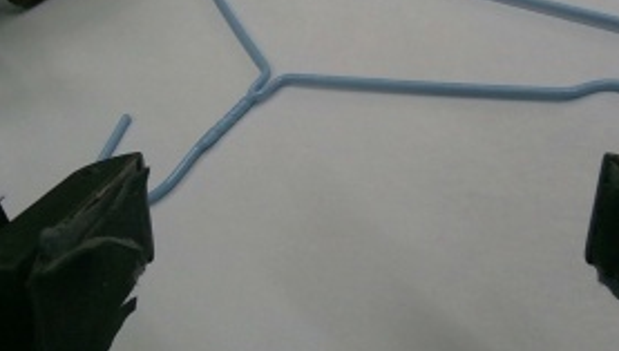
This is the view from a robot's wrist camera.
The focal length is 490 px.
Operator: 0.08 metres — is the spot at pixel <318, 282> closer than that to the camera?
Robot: No.
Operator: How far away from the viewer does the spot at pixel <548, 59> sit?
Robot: Around 0.209 metres.
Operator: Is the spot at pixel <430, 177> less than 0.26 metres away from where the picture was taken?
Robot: Yes.
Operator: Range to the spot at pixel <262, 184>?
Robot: Around 0.209 metres.
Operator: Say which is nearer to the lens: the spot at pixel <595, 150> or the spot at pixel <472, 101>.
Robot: The spot at pixel <595, 150>.
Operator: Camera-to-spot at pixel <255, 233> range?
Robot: Around 0.196 metres.
